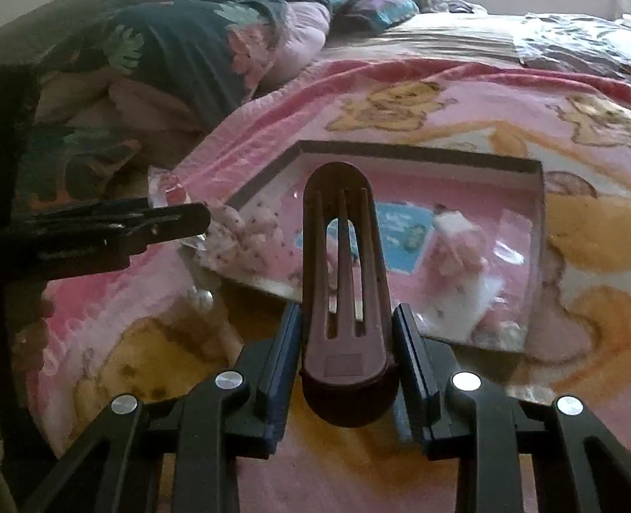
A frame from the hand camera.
Query: Work out how far the spot at pixel x=159, y=348 is from the camera's viewpoint.
Result: around 11.2 inches
Query: What's the spatial distance between the spot at pixel x=240, y=273 and the spot at pixel x=432, y=386?
Result: around 9.6 inches
Query: How far off is the spot at pixel x=345, y=158 from whoever took this picture?
Result: around 16.5 inches
